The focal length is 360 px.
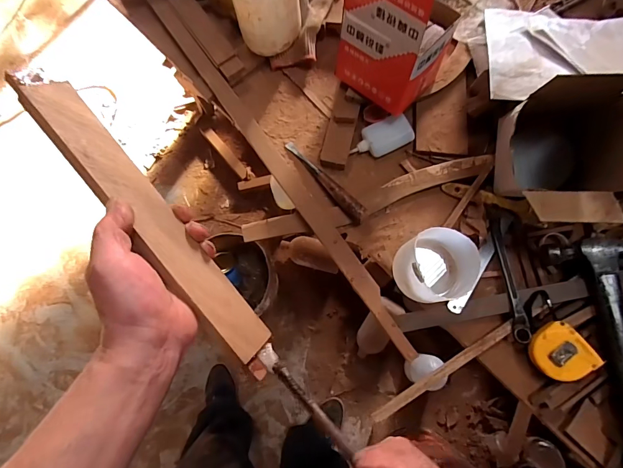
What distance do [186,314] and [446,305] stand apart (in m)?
0.37

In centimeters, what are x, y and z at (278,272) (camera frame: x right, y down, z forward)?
(-10.9, 13.0, 120.7)

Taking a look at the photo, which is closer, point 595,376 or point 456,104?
point 595,376

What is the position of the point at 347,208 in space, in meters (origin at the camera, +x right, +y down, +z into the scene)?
(0.053, -0.037, 0.525)

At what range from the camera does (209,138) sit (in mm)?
1299

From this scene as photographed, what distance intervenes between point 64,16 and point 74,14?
0.04m

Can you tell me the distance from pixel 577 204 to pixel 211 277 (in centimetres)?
41.5

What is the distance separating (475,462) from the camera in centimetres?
110.7

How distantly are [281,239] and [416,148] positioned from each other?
0.70 m

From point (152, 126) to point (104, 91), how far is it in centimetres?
25.3

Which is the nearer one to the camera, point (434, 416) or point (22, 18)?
point (434, 416)

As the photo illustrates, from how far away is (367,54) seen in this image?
48.9cm

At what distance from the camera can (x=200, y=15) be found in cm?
59.0

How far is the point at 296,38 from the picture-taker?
1.918 ft

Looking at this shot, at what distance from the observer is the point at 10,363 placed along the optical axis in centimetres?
120.0

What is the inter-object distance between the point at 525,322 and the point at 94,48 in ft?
5.68

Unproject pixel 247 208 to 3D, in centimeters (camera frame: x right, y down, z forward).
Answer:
(-22.6, -8.9, 128.4)

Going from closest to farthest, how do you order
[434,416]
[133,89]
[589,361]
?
1. [589,361]
2. [434,416]
3. [133,89]

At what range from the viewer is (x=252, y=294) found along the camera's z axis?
1.16 meters

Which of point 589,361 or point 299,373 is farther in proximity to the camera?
point 299,373

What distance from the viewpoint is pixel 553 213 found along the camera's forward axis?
1.356ft

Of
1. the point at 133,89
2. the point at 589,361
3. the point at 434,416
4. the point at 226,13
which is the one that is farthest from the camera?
the point at 133,89

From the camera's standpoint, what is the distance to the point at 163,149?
1.33m
